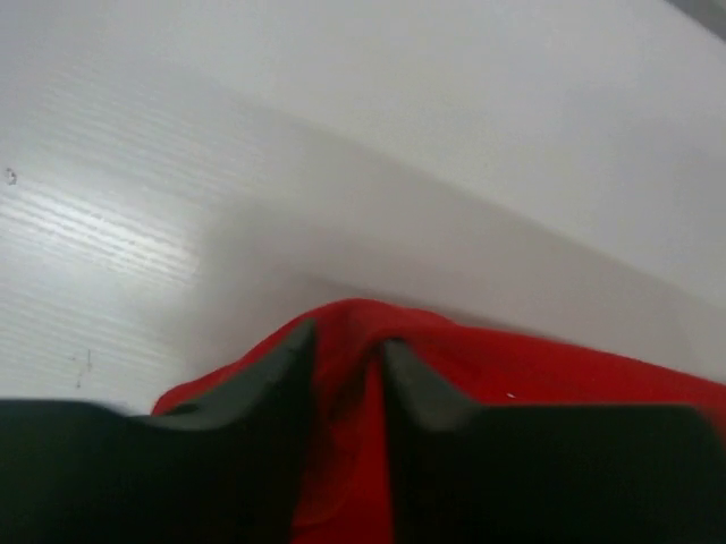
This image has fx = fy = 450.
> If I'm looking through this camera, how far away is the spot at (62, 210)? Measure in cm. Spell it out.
twenty-two centimetres
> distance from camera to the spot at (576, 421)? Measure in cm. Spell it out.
three centimetres
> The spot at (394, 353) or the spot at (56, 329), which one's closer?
the spot at (394, 353)
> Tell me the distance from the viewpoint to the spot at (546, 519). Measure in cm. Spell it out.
three centimetres
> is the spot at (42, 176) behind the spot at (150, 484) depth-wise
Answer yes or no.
yes
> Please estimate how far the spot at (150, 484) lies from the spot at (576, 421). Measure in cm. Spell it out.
four centimetres
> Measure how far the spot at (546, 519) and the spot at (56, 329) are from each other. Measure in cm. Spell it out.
twenty-five centimetres
